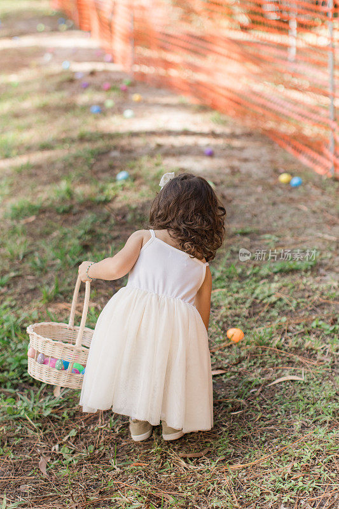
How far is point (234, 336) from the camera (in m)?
2.85
